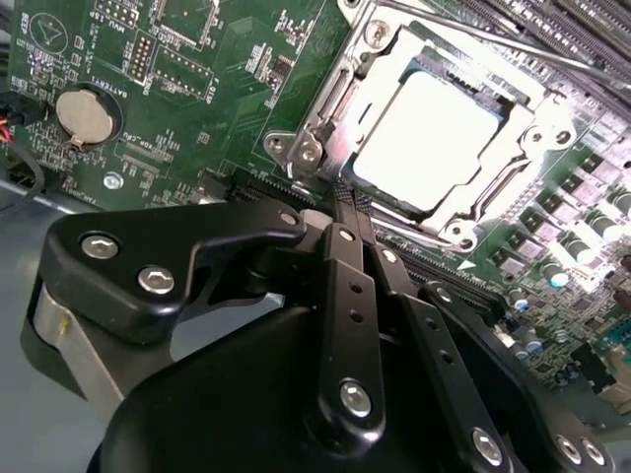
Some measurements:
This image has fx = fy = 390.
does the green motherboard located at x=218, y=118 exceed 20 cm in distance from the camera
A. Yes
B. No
B.
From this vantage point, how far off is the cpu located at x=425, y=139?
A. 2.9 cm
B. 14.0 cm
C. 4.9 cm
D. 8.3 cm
B.
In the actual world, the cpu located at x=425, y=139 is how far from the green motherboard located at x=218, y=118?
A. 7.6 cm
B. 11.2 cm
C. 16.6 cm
A.
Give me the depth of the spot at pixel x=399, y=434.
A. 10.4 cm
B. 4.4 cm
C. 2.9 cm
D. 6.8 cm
D.
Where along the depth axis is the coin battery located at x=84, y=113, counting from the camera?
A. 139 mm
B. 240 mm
A.
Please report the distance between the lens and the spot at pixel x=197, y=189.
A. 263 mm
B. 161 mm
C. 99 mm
B.
